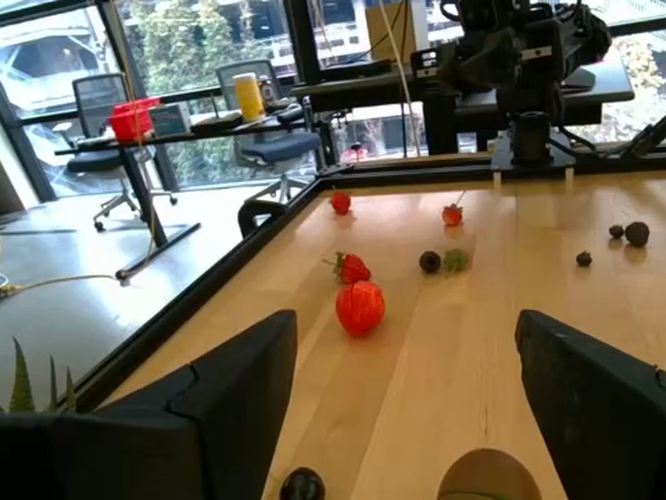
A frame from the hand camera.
- shallower of the spot at pixel (626,302) and the spot at pixel (54,275): The spot at pixel (626,302).
- est. distance the spot at pixel (416,170) to the spot at pixel (128,388): 57 cm.
- 3D dist the spot at pixel (54,275) to the spot at pixel (371,224): 269 cm.
- distant one of the spot at pixel (416,170), the spot at pixel (371,224): The spot at pixel (416,170).
- the spot at pixel (31,224) depth value: 391 cm.
